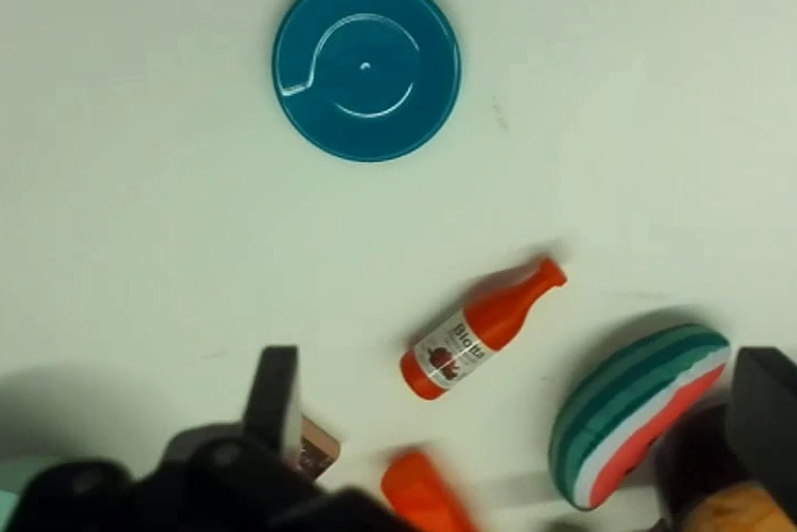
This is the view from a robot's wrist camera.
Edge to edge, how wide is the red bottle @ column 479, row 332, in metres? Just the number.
0.03
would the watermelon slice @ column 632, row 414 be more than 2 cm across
yes
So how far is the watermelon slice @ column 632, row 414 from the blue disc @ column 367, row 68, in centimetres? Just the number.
24
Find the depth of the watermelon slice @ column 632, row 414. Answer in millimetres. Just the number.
450
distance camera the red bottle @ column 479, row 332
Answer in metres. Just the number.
0.45
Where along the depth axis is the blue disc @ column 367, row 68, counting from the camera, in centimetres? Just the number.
43
